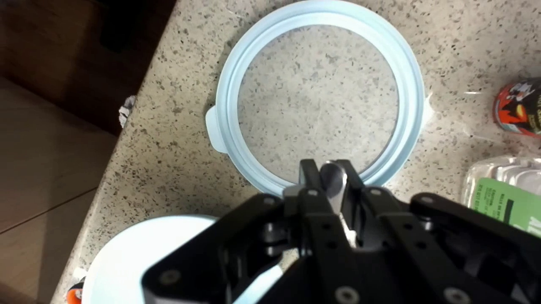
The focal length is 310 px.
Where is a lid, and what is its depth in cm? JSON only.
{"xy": [316, 97], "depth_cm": 29.5}
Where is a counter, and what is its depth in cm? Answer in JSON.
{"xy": [168, 177], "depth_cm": 32.3}
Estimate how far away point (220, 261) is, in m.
0.09
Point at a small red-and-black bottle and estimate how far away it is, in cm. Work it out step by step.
Position in the image: (519, 108)
Endpoints: (517, 82), (517, 132)
Size in the image = 132 - 82 = 50 px
Actual size ≈ 4.2 cm
Distance = focal length · actual size / size in the image = 310 · 4.2 / 50 = 26.0 cm
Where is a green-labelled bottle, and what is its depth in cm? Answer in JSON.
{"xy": [507, 202], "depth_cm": 24.4}
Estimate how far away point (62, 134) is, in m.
0.93
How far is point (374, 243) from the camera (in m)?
0.12
